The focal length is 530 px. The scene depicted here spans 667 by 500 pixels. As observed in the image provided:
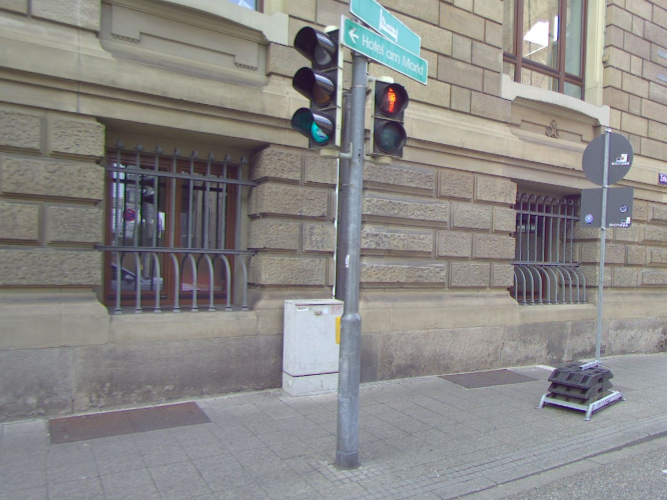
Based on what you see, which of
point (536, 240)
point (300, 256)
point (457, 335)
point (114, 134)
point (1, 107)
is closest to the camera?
point (1, 107)

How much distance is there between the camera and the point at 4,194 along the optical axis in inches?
197

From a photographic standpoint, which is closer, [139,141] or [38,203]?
[38,203]

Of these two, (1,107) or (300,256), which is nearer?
(1,107)

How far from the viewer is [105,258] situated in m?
6.03

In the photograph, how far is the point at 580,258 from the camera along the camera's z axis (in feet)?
29.0

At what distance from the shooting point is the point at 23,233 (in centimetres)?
498

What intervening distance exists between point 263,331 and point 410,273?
6.46ft

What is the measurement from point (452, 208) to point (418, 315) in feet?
4.92

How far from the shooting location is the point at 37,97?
5.09 meters

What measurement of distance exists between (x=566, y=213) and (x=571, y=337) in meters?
2.08

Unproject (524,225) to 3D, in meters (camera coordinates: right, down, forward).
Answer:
(3.06, -0.39, 8.24)

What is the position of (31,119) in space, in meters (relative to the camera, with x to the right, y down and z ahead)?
(-2.65, -1.11, 5.03)

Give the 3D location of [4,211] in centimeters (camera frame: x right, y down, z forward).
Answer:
(-282, -32, 489)

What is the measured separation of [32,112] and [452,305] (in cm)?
505

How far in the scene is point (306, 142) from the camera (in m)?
3.90

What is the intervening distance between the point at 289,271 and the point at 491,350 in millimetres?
3175

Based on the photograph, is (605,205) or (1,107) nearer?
(1,107)

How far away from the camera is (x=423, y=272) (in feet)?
22.3

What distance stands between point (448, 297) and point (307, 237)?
2.16 m

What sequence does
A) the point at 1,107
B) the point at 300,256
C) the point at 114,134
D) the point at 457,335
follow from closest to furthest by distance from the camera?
the point at 1,107, the point at 114,134, the point at 300,256, the point at 457,335

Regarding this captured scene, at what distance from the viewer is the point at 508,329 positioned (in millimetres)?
7484

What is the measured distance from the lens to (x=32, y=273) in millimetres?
5015
